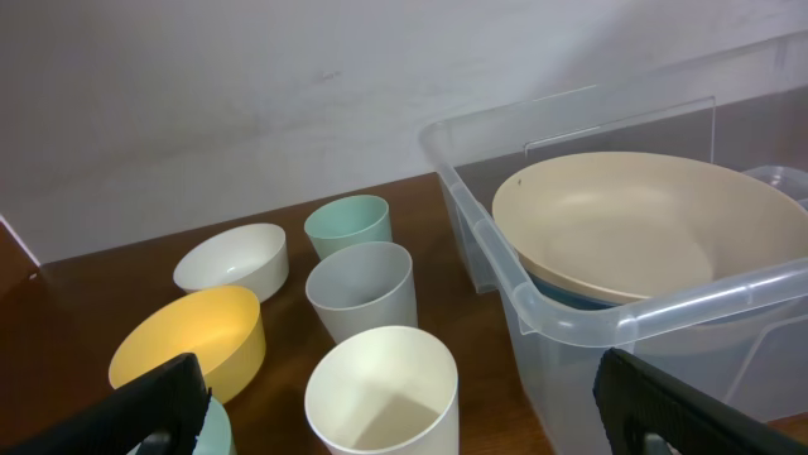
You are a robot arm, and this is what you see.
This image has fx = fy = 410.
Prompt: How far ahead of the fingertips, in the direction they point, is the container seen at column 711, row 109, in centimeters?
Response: 33.2 centimeters

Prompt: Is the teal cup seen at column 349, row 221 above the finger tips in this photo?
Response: yes

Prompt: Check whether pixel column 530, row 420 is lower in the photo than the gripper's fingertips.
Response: yes

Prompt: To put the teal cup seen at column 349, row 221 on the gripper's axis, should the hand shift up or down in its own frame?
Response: down

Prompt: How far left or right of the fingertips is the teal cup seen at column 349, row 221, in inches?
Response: 2.2 inches to the left

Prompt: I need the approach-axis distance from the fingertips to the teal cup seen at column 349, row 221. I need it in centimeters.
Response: 29.1 centimeters

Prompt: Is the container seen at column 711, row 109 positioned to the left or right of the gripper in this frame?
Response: right

